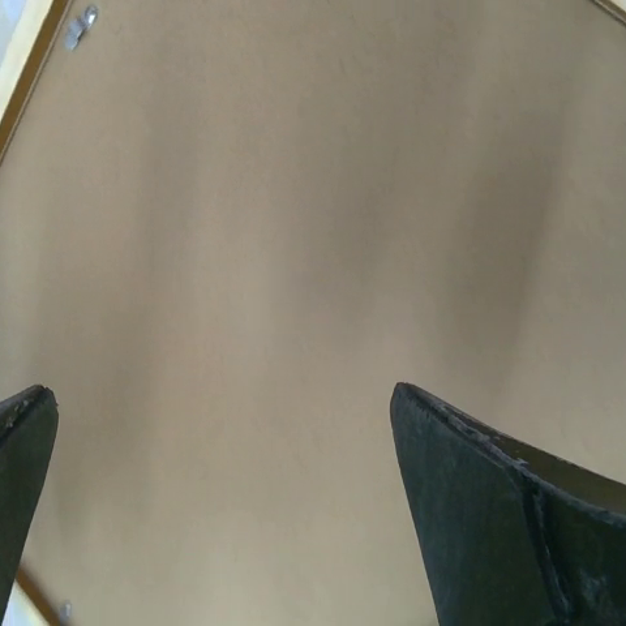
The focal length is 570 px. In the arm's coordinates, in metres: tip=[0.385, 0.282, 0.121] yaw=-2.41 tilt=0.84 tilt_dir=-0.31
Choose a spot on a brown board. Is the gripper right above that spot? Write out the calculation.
Brown board: at (335, 198)
Spot straight below the gripper: (342, 331)
Gap right in the picture ≈ -0.003 m
Gap up in the picture ≈ 0.054 m
Picture right, in the arm's axes = (cos(yaw), sin(yaw)) = (cos(-2.41), sin(-2.41)) = (-0.744, -0.668)
Picture up, in the arm's axes = (-sin(yaw), cos(yaw)) = (0.668, -0.744)
Move = gap right · picture right + gap up · picture up = -0.003 · (-0.744, -0.668) + 0.054 · (0.668, -0.744) = (0.038, -0.038) m
Target = tip + move = (0.385, 0.282) + (0.038, -0.038) = (0.423, 0.244) m
Distance to move = √(0.038² + (-0.038)²) = 0.054 m
Lined up (within 0.02 m)? 0.054 ≥ 0.02, so no
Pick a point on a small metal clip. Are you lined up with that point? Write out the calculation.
Small metal clip: at (77, 26)
Spot straight below the gripper: (342, 331)
Gap right in the picture ≈ -0.132 m
Gap up in the picture ≈ 0.135 m
Picture right, in the arm's axes = (cos(yaw), sin(yaw)) = (cos(-2.41), sin(-2.41)) = (-0.744, -0.668)
Picture up, in the arm's axes = (-sin(yaw), cos(yaw)) = (0.668, -0.744)
Move = gap right · picture right + gap up · picture up = -0.132 · (-0.744, -0.668) + 0.135 · (0.668, -0.744) = (0.188, -0.012) m
Target = tip + move = (0.385, 0.282) + (0.188, -0.012) = (0.573, 0.270) m
Distance to move = √(0.188² + (-0.012)²) = 0.188 m
Lined up (within 0.02 m)? 0.188 ≥ 0.02, so no
